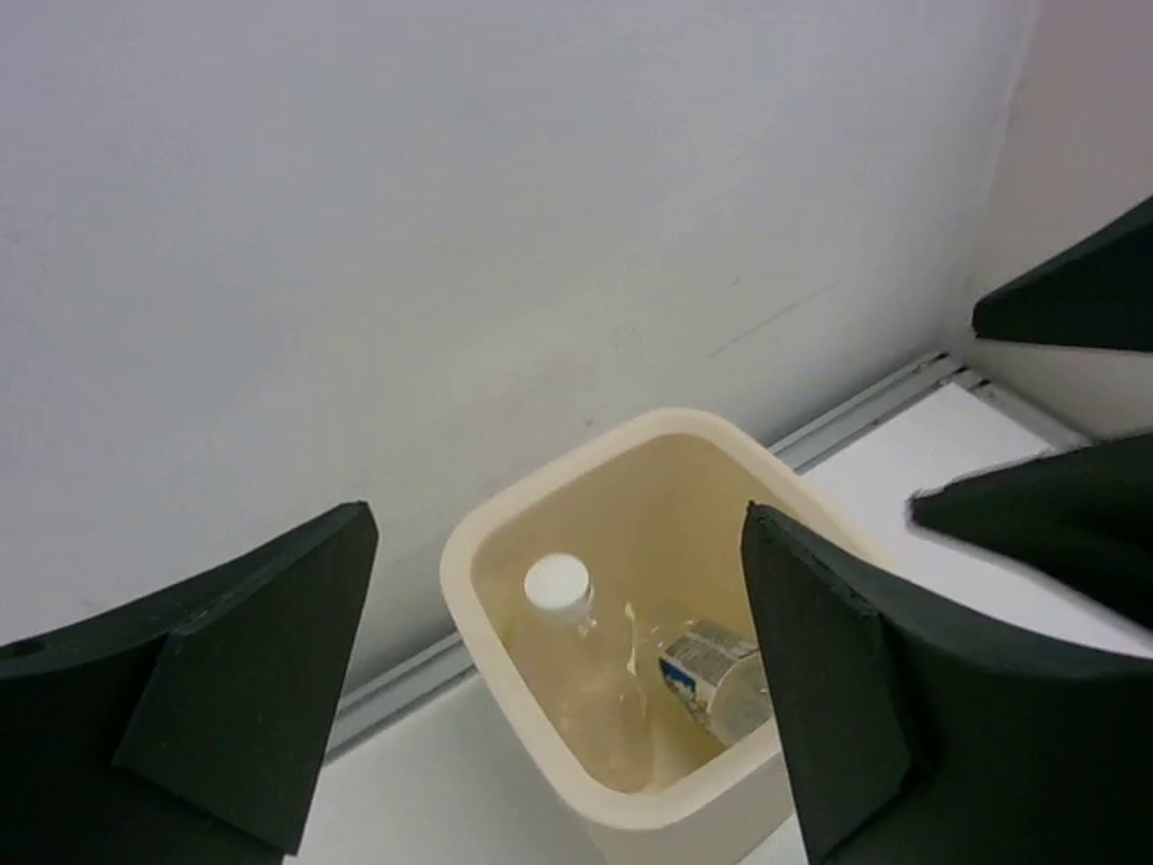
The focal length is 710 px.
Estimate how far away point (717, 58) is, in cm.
49.4
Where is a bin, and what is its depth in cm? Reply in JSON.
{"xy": [645, 503], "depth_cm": 47.6}
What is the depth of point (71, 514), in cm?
43.7
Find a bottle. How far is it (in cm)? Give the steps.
Pixel: (714, 671)
Edge pixels: (680, 701), (734, 633)
Size in pixels = √((734 - 680)² + (701 - 633)²) = 87 px
Real size ≈ 6.1 cm
Distance = focal length · real size / size in pixels = 710 · 6.1 / 87 = 49.8 cm
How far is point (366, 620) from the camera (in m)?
0.63
